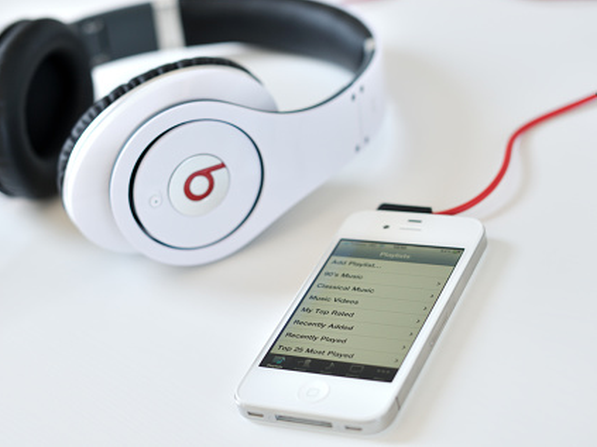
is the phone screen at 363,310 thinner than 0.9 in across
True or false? false
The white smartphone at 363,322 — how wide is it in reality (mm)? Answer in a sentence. To grasp the white smartphone at 363,322, the gripper must open about 55 mm.
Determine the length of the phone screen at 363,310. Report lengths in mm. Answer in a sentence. Judging from the image, the phone screen at 363,310 is about 89 mm long.
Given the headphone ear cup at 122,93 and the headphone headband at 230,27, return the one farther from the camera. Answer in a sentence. Of the headphone ear cup at 122,93 and the headphone headband at 230,27, the more distant from the viewpoint is the headphone headband.
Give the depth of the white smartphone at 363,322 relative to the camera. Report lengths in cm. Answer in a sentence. In this image, the depth of the white smartphone at 363,322 is roughly 56.8 cm.
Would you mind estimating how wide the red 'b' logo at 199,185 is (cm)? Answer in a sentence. Edge to edge, the red 'b' logo at 199,185 spans 2.3 cm.
